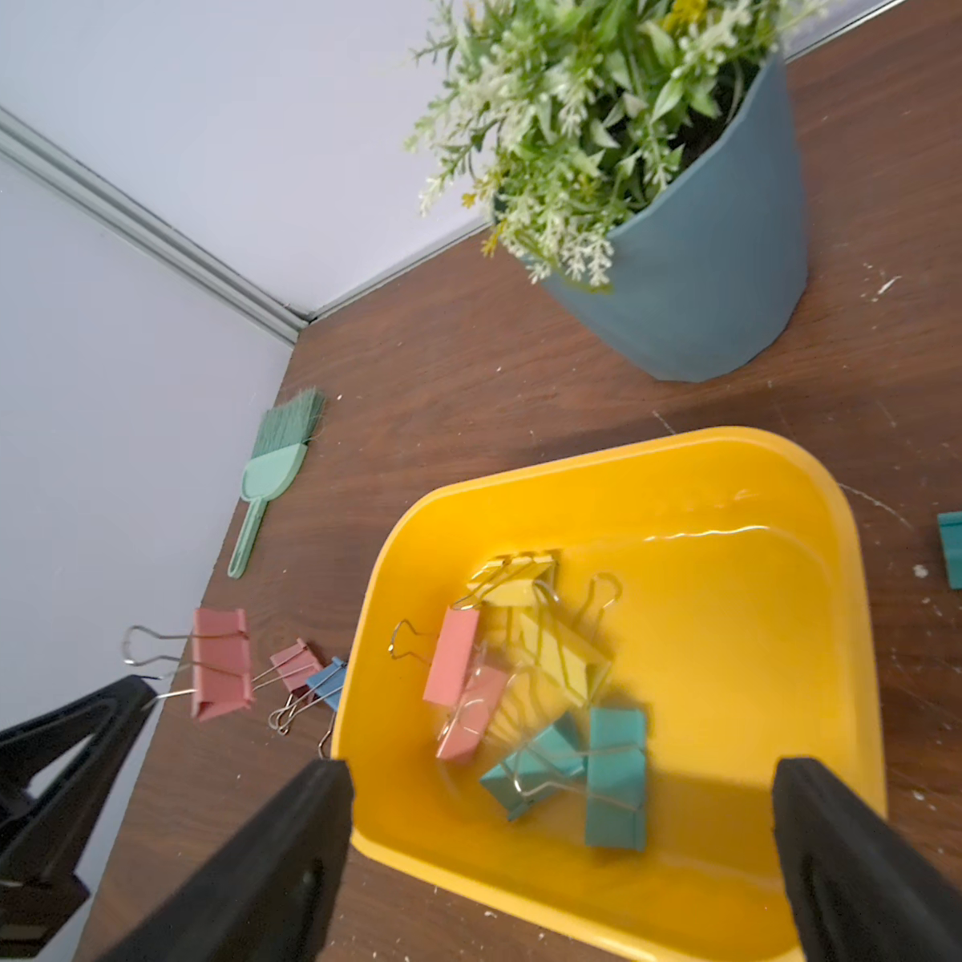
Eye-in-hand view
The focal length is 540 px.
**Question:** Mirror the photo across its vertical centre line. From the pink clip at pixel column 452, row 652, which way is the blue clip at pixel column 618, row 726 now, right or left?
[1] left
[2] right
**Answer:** 1

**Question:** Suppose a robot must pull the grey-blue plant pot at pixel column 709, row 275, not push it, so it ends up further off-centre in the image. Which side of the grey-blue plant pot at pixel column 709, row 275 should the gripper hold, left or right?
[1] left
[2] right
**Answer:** 2

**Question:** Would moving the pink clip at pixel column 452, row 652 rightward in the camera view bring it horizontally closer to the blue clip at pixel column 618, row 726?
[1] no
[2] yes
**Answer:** 2

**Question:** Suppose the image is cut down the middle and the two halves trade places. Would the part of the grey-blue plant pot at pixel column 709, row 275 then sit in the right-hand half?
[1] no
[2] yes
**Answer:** 1

